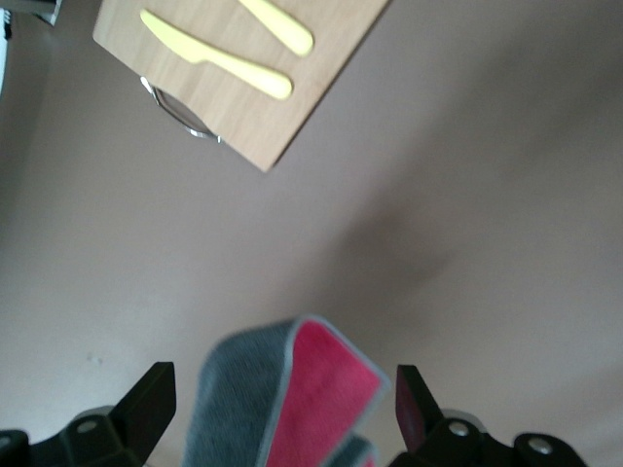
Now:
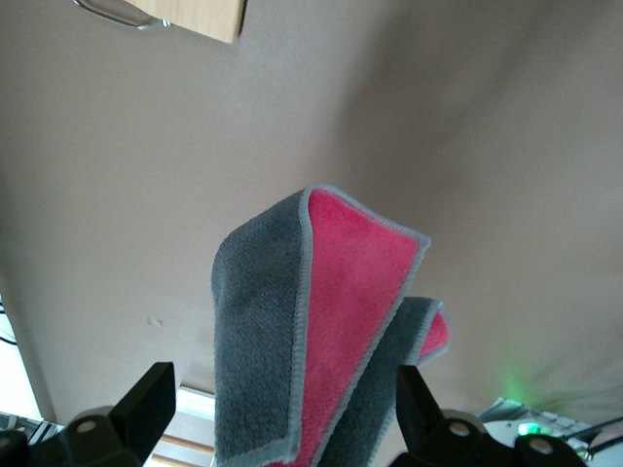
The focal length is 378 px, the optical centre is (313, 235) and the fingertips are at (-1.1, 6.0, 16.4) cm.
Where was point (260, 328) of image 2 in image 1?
[230, 447]
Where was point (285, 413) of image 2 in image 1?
out of view
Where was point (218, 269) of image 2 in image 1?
[209, 366]
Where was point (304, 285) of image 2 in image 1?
[273, 418]
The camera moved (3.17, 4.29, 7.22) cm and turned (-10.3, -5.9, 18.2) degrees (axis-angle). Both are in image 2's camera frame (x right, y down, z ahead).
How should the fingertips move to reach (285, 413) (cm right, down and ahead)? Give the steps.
Match in image 1: out of view, so can't triangulate
Estimated depth ≈ 14.6 cm
Right of the camera = (x - centre x) * depth / focal length = (285 - 313) * 14.6 / 378 = -1.1 cm
Down from the camera = (y - centre y) * depth / focal length = (413 - 235) * 14.6 / 378 = 6.9 cm
Offset = (right, down, depth) - fingertips = (-1.1, 6.9, 14.6) - (-1.1, 6.0, 16.4) = (0.0, 0.9, -1.8) cm
Is that point where the fingertips would close? yes
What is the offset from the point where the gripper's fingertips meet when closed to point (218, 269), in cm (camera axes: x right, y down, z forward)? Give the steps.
Match in image 1: (209, 366)
Lens distortion: small
With the camera's turn undone = (209, 366) rotated by (10.3, 5.9, -18.2) degrees = (286, 311)
Disparity in x = 286 - 218 = 68 px
Pixels from centre = 286 - 313 = -27 px
Depth = (focal length * move right - pixels from centre * move ahead) / disparity = (378 * 3.17 - (-27) * 7.22) / 68 = (1198.26 - (-194.94)) / 68 = 1393.2 / 68 = 20.5 cm
Right of the camera = (x - centre x) * depth / focal length = (218 - 313) * 20.5 / 378 = -5.2 cm
Down from the camera = (y - centre y) * depth / focal length = (269 - 235) * 20.5 / 378 = 1.8 cm
Offset = (right, down, depth) - fingertips = (-5.2, 1.8, 20.5) - (-1.1, 6.0, 16.4) = (-4.1, -4.2, 4.1) cm
Is that point where the fingertips would close? no
